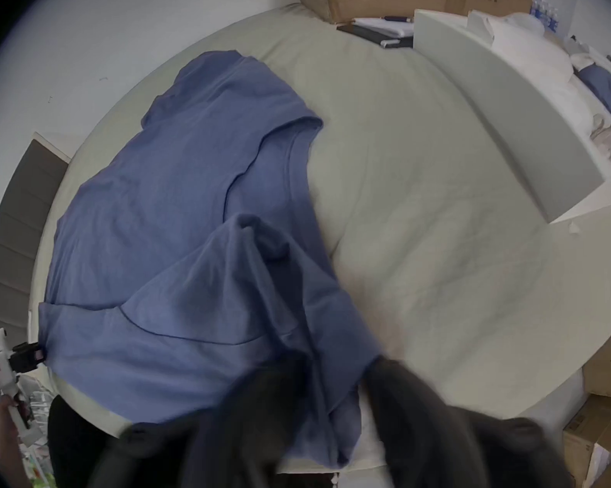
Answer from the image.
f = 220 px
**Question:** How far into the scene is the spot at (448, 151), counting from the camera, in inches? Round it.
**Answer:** Around 5 in.

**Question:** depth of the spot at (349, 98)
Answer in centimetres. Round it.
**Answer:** Somewhere near 18 cm.

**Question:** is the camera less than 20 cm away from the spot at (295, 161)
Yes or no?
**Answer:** Yes.

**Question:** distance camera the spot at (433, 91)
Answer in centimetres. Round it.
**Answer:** 16 cm from the camera.

